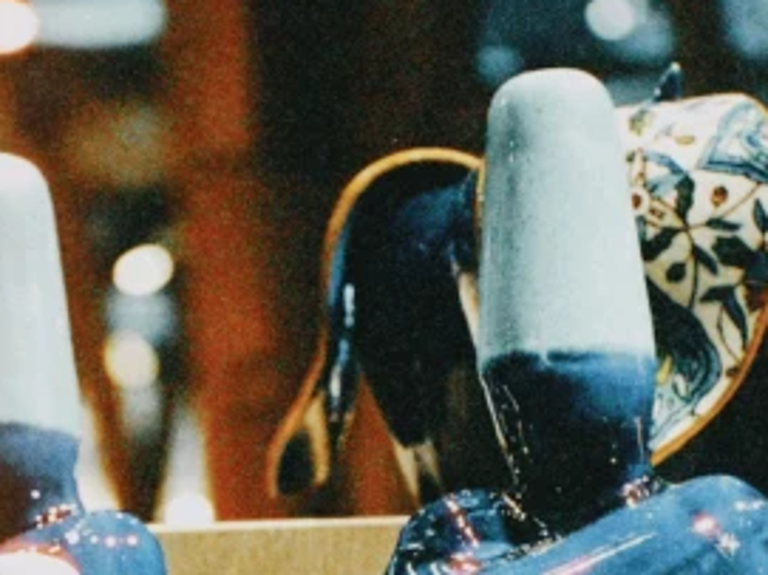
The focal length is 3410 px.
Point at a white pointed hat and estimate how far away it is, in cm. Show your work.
Position in the image: (559, 225)
Opposite edges: (548, 69), (568, 352)
Span in the image = √((568 - 548)² + (352 - 69)²) = 284 px
Real span ≈ 5.2 cm
Depth = focal length · real span / span in the image = 3410 · 5.2 / 284 = 62.4 cm
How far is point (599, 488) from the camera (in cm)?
62.1
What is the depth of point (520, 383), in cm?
61.9
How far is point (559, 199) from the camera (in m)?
0.619
